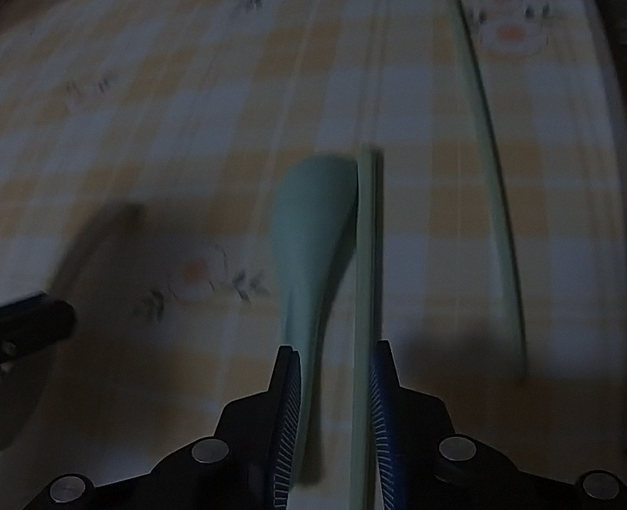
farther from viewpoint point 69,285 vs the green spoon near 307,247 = point 69,285
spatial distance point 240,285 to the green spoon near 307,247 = 3.8 centimeters
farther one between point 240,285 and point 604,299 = point 240,285
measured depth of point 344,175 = 19.5 centimeters
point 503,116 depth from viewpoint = 19.7 centimeters
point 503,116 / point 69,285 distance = 22.2 centimeters
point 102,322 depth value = 21.3 centimeters
